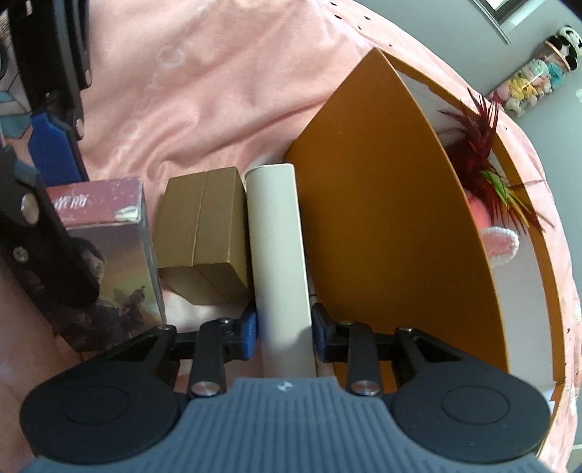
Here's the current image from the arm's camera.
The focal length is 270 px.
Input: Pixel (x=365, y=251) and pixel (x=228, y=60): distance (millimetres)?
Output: 159 mm.
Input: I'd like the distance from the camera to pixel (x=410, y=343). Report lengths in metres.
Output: 0.08 m.
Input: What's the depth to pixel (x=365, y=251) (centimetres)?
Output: 14 cm.
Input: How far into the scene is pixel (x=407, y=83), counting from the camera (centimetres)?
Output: 14 cm.
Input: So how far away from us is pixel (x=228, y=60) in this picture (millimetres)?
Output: 159 mm.
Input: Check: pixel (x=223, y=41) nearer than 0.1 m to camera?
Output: No.
